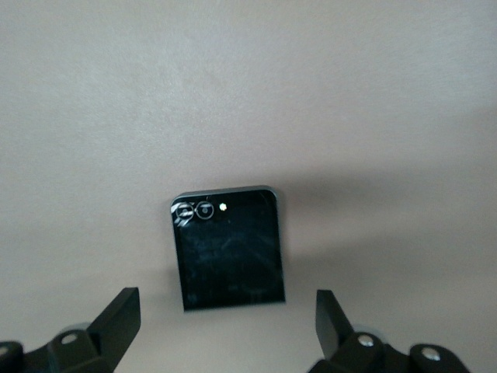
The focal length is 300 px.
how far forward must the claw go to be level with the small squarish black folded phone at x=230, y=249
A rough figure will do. 2in
